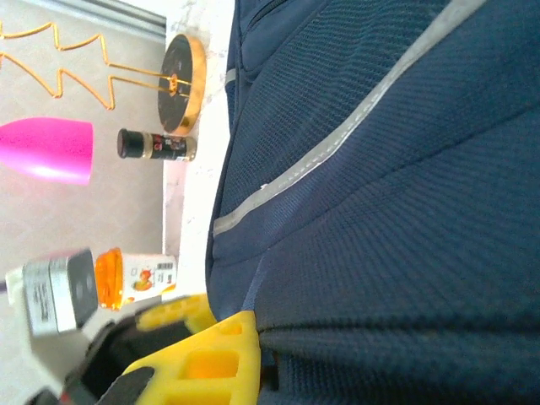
closer to camera: point [110, 333] or point [40, 238]? Answer: point [110, 333]
Is point [214, 175] more in the foreground than point [182, 262]? Return a boolean. Answer: True
Distance, point [182, 262] to point [110, 333]? (Unit: mm) Leave out the unit. Answer: 335
